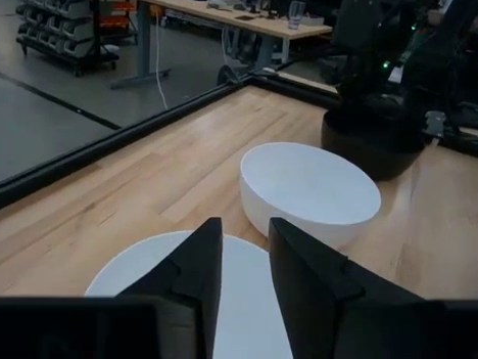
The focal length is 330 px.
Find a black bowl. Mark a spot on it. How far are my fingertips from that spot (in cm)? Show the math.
Where the fingertips would meet: pixel (248, 236), depth ≈ 11.0 cm
Black bowl: pixel (389, 154), depth ≈ 47.0 cm
Forward = object depth - fingertip depth = 47.0 - 11.0 = 36.0 cm
Right of the fingertips ≈ 23.5 cm
Down from the fingertips ≈ -5.2 cm
Distance = sqrt(forward^2 + right^2 + down^2) = sqrt(36.0^2 + 23.5^2 + (-5.2)^2) = 43.3 cm
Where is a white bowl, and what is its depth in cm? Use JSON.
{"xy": [304, 186], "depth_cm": 42.3}
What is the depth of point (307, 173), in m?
0.428
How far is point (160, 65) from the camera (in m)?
3.601
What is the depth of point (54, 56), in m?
3.207
